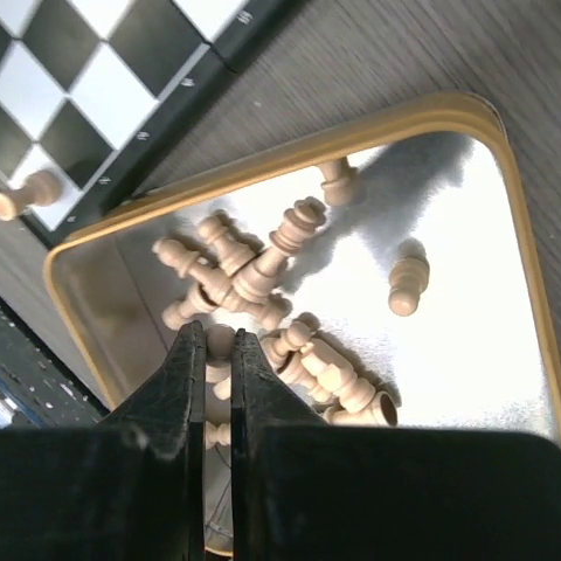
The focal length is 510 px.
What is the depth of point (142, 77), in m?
0.205
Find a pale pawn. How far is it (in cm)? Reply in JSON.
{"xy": [323, 361], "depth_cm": 23.3}
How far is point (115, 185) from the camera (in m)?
0.234
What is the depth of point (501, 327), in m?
0.211
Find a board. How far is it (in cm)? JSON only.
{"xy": [66, 87], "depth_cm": 21.9}
